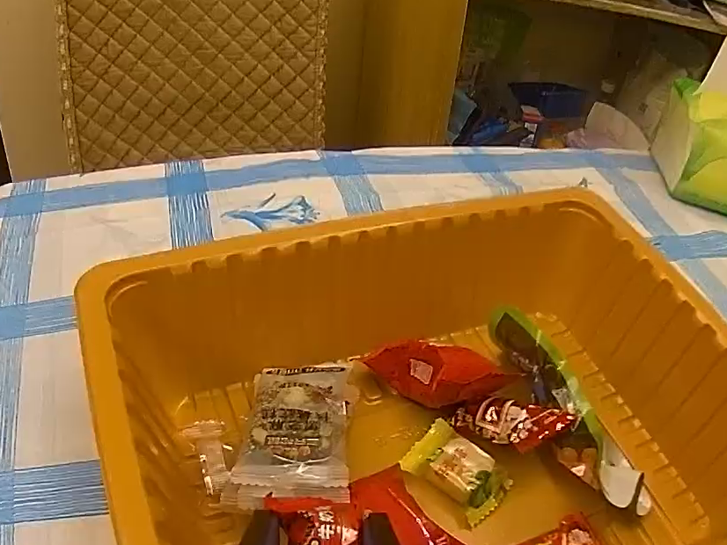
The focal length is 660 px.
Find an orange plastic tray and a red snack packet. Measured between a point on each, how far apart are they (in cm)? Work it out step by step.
Orange plastic tray: at (180, 331), depth ≈ 28.9 cm
Red snack packet: at (435, 375), depth ≈ 28.3 cm
Difference in the image plane ≈ 11.4 cm
Depth difference = 28.9 - 28.3 = 0.6 cm
Straight-line distance = √(difference in the image plane² + depth difference²) = √(11.4² + 0.6²) = 11.4 cm
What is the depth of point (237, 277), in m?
0.29
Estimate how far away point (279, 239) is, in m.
0.29
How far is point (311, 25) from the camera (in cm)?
94.9
